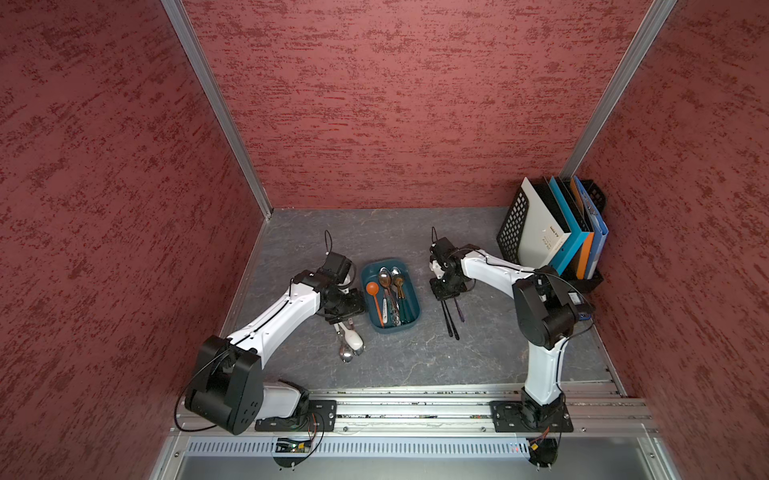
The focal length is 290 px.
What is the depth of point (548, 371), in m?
0.585
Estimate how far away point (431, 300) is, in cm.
97.2
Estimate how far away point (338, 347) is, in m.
0.871
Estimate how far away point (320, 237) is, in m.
1.139
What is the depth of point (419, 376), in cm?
82.2
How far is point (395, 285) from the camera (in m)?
0.993
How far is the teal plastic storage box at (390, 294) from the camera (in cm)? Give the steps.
Real size ~ 23.8 cm
Endpoints: (382, 258), (398, 329)
Size in pixels = sqrt((398 - 382)**2 + (329 - 258)**2) = 73 px
Distance from the camera = focal length * real size / size in pixels = 290 * 23.8 / 73 = 94.5 cm
